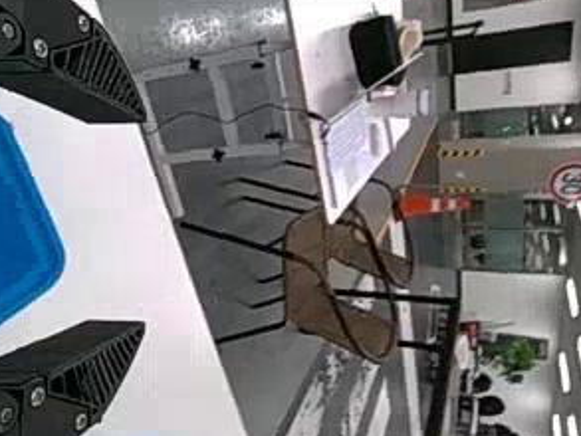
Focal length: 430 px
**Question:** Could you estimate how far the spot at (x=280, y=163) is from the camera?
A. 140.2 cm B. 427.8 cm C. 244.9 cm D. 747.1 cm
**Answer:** C. 244.9 cm

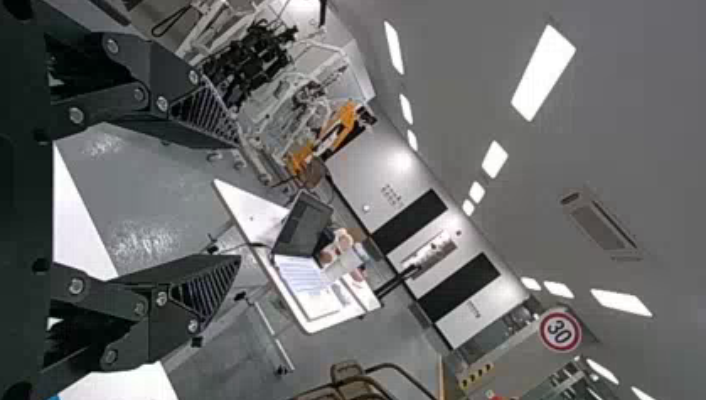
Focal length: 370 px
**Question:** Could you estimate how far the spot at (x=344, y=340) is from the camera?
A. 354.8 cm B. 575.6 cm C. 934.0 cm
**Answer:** A. 354.8 cm

